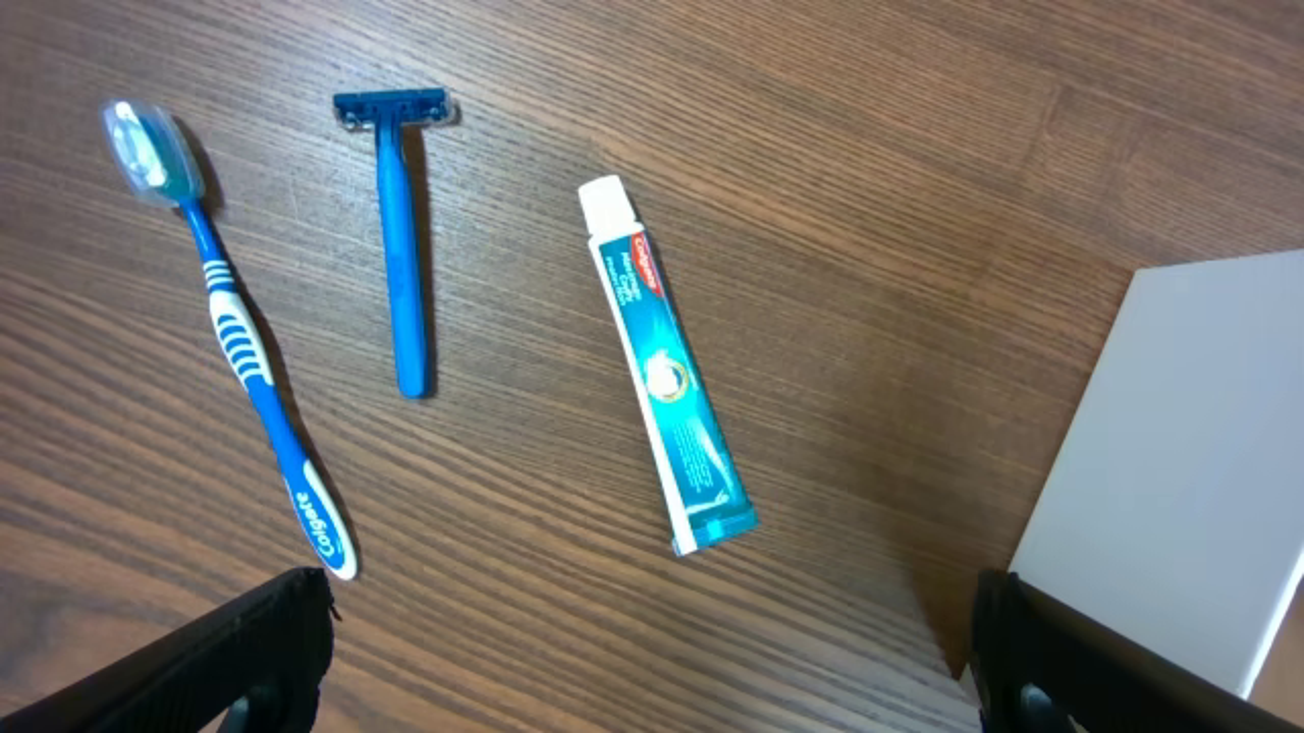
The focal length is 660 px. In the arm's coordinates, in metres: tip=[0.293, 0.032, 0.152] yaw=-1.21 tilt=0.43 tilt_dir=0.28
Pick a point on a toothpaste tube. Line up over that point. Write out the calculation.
Toothpaste tube: pixel (714, 516)
Going straight down, the gripper lands at: (635, 444)
Error right in the picture: about 0.031 m
Error up in the picture: about -0.027 m
Picture right, in the arm's axes = (cos(yaw), sin(yaw)) = (cos(-1.21), sin(-1.21)) = (0.353, -0.936)
Picture up, in the arm's axes = (-sin(yaw), cos(yaw)) = (0.936, 0.353)
Move = error right * picture right + error up * picture up = 0.031 * (0.353, -0.936) + (-0.027) * (0.936, 0.353) = (-0.014, -0.039) m
Target = tip + move = (0.293, 0.032) + (-0.014, -0.039) = (0.279, -0.007) m
Distance to move = sqrt((-0.014)^2 + (-0.039)^2) = 0.041 m
Lined up already (within 0.02 m)? 0.041 >= 0.02, so no
